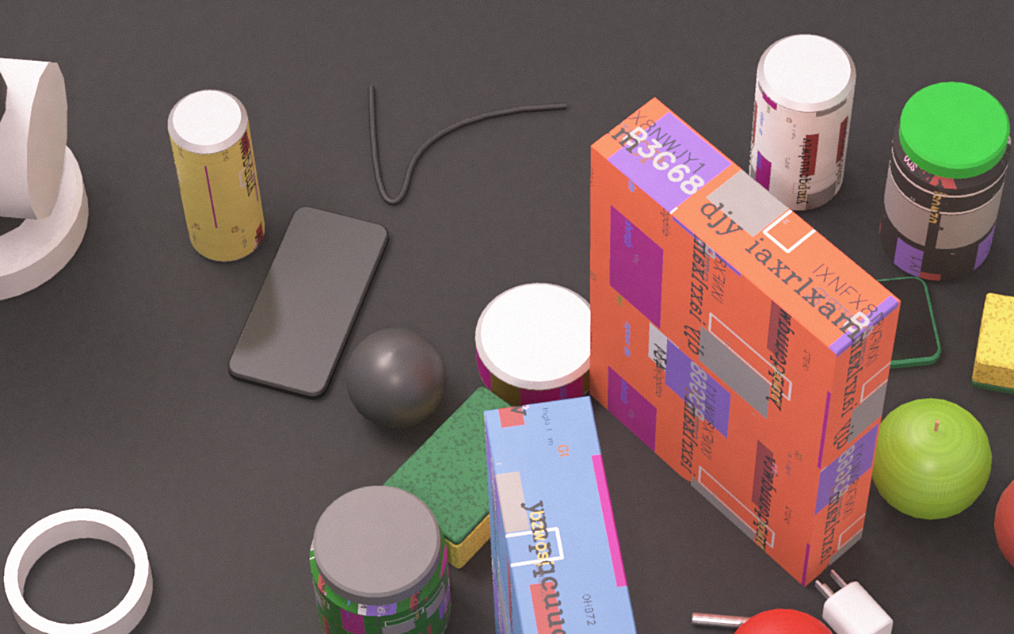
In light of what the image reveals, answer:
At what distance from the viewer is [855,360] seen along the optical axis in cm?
166.7

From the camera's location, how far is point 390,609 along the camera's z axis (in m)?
1.78

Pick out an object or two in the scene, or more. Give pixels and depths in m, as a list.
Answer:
- phone (308, 303): 1.990 m

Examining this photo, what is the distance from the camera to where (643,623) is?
1.86m

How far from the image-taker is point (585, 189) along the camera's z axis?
80.64 inches

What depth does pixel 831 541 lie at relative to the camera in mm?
1849

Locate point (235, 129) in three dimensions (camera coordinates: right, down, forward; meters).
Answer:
(-0.179, -0.124, 1.916)

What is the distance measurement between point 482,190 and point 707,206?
1.248 feet

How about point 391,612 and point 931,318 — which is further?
point 931,318

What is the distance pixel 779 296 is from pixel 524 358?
310mm

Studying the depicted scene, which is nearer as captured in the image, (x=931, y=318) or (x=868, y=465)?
(x=868, y=465)

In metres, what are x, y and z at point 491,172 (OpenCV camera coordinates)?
(-0.011, -0.102, 2.058)

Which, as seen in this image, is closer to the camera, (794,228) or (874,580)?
(794,228)

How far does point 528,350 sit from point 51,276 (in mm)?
343

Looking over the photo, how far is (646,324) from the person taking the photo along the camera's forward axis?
71.44 inches

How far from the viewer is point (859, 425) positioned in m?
1.75

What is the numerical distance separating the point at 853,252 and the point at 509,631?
0.47m

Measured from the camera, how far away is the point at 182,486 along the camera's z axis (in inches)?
75.67
